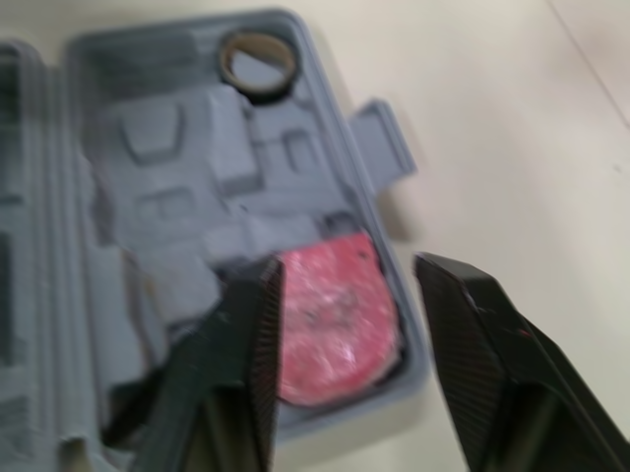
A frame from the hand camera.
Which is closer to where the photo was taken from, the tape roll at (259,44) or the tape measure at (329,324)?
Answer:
tape measure
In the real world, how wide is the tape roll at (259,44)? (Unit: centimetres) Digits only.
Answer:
3.9
